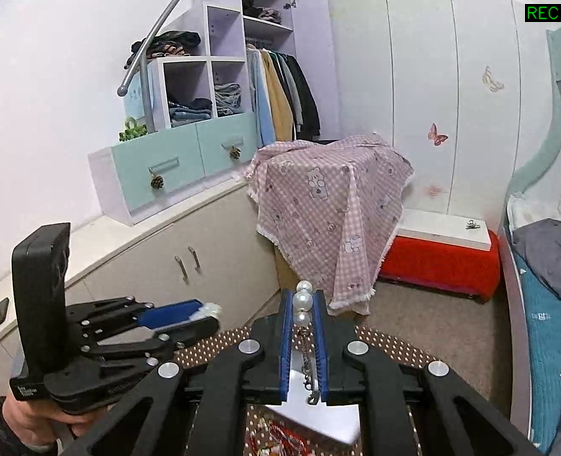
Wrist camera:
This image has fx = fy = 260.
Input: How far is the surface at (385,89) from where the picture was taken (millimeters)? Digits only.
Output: 1303
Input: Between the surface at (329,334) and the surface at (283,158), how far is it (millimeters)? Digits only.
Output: 1100
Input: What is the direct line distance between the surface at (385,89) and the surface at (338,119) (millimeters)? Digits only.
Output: 351
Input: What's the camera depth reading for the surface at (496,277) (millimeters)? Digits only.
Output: 1033
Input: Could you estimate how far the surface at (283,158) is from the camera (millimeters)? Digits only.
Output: 1131
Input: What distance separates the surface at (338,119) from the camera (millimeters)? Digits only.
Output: 1487
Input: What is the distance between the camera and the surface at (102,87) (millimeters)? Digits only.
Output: 866
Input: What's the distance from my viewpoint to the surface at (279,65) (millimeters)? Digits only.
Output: 1216
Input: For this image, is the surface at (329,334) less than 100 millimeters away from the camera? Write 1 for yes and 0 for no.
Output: 1
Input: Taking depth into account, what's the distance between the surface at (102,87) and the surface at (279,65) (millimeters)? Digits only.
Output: 919
